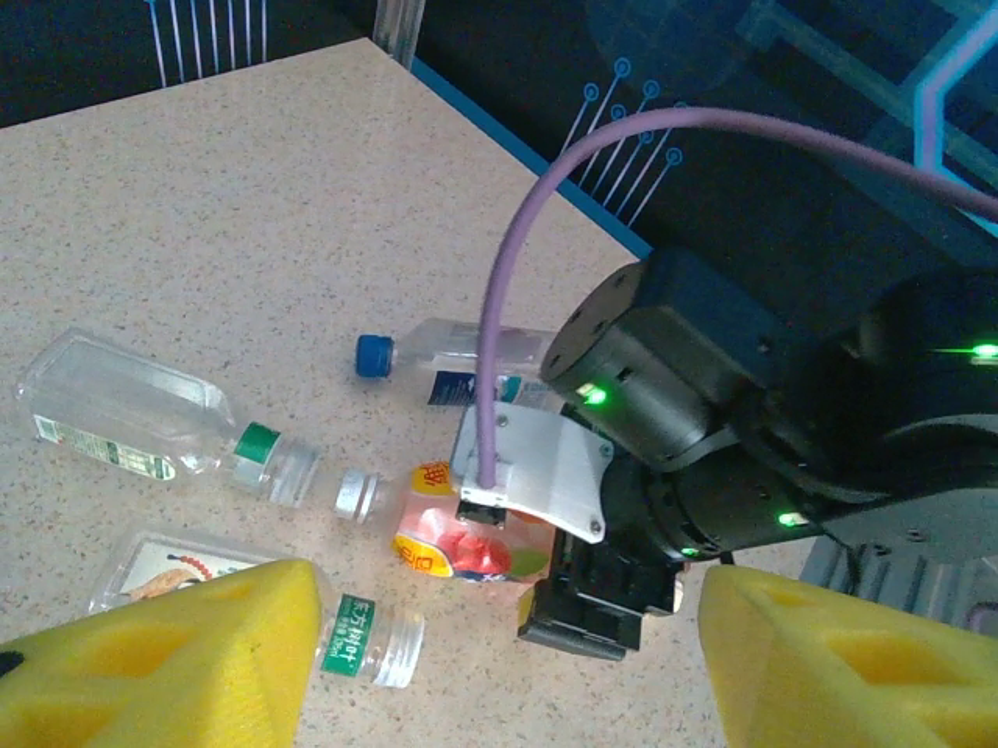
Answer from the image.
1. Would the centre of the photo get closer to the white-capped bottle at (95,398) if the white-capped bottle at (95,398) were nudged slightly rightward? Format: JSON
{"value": "yes"}
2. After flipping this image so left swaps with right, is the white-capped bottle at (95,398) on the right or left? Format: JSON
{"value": "right"}
